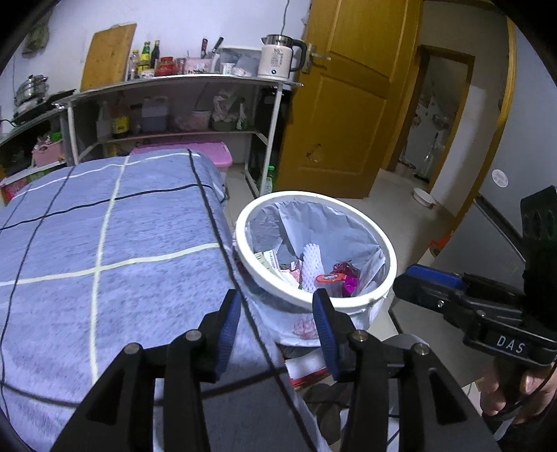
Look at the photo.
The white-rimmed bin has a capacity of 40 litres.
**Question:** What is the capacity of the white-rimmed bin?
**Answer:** The white-rimmed bin has a capacity of 40 litres.

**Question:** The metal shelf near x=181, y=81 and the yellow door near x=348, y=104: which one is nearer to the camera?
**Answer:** the metal shelf

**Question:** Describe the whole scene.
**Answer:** A table with a blue checked cover stands beside a white-rimmed bin with a clear plastic liner and some rubbish inside. Behind them are a shelf crowded with kitchen items, a kettle and an open brown door. Black gripper parts show at the lower right.

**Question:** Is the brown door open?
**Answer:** Yes, the brown door is open.

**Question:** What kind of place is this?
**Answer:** A kitchen area in a home

